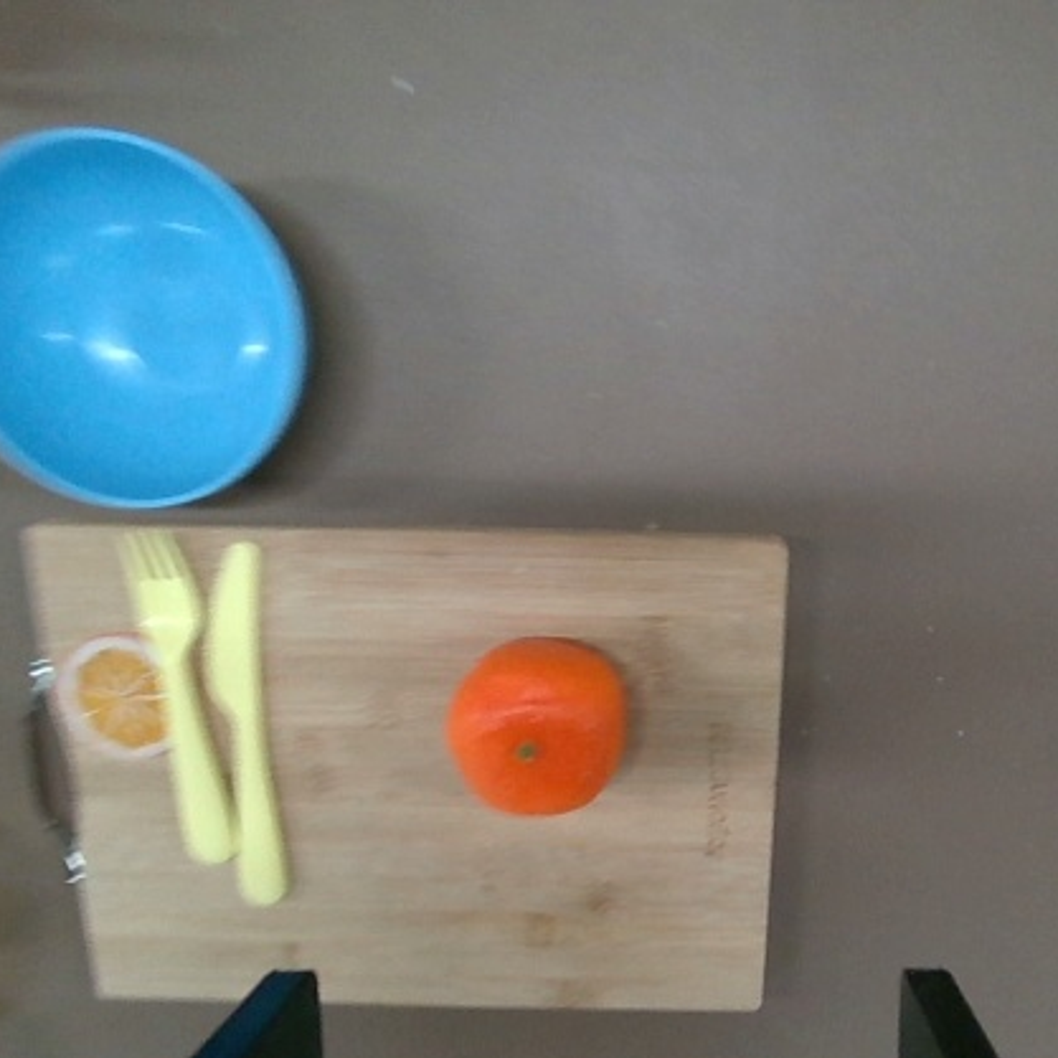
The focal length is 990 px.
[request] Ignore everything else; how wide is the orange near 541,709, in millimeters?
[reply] 72
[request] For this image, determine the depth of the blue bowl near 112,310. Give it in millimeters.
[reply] 396
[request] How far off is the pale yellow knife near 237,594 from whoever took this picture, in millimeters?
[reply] 427
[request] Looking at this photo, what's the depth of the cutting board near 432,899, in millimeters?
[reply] 471
